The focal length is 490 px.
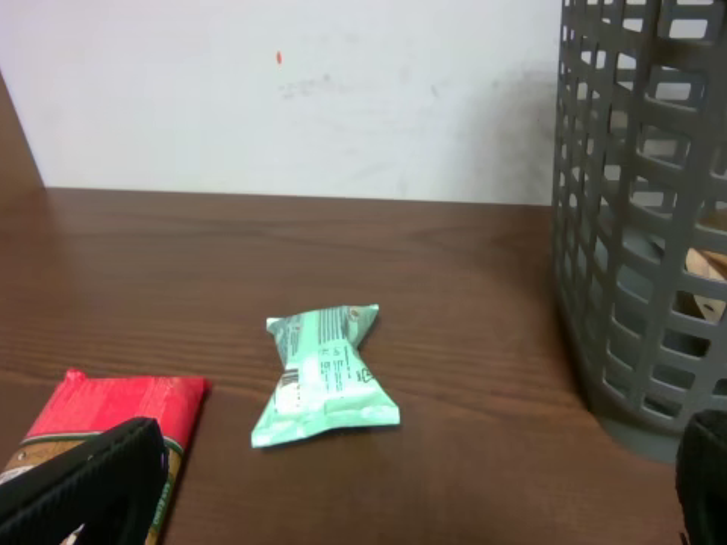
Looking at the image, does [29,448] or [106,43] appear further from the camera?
[106,43]

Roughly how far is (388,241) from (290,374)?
266 millimetres

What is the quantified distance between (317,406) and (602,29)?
25.5cm

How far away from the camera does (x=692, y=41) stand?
0.17 meters

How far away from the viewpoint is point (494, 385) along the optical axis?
0.35m

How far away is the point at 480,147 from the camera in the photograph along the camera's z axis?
588 mm

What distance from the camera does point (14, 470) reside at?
268 mm

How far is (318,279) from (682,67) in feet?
1.18

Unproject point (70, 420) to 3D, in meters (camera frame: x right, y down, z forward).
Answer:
(-0.171, 0.087, 0.298)

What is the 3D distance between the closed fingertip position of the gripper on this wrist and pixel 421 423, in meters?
0.24

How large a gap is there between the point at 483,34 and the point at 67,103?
530 mm

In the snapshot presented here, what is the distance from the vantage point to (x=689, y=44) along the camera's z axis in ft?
0.55

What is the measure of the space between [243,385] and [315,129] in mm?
362

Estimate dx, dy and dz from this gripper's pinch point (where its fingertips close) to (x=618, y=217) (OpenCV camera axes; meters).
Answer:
(0.117, -0.060, 0.133)

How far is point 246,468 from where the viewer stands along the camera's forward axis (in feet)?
0.98

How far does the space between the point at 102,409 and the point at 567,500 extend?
0.28 meters

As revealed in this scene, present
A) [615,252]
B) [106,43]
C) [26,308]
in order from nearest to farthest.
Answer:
1. [615,252]
2. [26,308]
3. [106,43]

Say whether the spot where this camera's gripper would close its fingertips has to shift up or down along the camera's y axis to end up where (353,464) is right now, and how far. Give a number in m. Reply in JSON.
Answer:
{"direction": "down", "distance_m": 0.081}

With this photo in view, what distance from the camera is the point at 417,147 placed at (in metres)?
0.60

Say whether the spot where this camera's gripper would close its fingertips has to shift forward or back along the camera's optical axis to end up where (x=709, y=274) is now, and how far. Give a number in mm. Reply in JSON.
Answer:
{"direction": "forward", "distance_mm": 114}

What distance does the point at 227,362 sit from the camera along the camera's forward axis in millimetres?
383

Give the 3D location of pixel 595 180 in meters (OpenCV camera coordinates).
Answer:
(0.125, -0.049, 0.256)

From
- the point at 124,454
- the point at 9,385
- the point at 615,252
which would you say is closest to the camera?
the point at 124,454

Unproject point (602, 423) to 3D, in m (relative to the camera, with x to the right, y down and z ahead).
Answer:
(0.155, 0.098, 0.308)

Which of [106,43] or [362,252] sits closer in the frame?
[362,252]

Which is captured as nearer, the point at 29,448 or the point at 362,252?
the point at 29,448

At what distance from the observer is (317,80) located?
22.92 inches
